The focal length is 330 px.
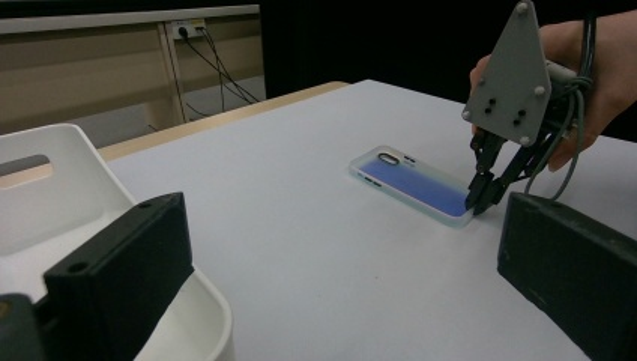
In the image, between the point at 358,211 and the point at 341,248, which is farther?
the point at 358,211

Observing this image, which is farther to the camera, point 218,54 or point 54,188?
point 218,54

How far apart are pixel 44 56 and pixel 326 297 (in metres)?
1.514

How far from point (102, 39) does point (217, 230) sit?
4.653 feet

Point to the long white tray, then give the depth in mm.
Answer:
(77, 151), 281 mm

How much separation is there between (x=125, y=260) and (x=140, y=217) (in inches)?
0.56

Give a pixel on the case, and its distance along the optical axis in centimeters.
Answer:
[412, 184], 37.5 centimeters

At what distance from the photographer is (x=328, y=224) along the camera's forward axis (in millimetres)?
314

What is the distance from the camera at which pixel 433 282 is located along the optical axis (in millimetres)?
257

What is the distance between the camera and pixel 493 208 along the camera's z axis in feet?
1.122

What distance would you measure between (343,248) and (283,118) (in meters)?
0.314

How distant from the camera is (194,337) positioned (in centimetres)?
20.7

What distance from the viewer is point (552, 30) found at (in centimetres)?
24.0

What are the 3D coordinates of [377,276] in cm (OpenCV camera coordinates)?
(4.8, 7.7, 26.2)

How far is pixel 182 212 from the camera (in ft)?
0.288

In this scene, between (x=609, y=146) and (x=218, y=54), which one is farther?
(x=218, y=54)

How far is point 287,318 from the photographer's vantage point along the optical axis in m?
0.227

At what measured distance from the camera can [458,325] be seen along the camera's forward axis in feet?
0.740

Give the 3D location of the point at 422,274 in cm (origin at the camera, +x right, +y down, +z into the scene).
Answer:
(8.5, 7.6, 26.4)
